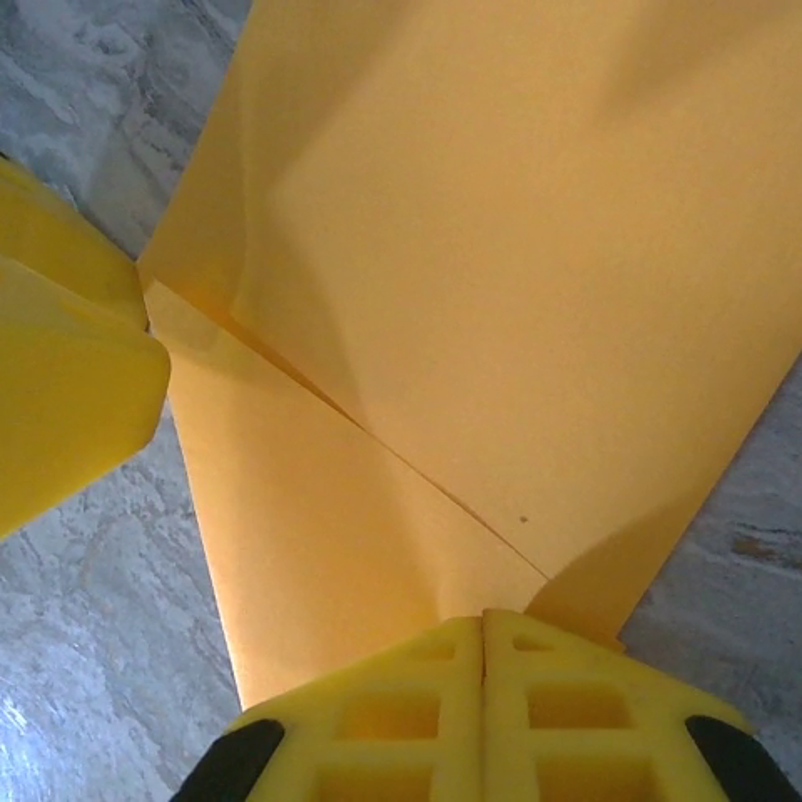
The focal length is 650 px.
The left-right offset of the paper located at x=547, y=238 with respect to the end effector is 0.9 centimetres right.
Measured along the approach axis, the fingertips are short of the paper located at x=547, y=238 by 2.0 centimetres.
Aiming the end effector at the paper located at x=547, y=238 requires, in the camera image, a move up.
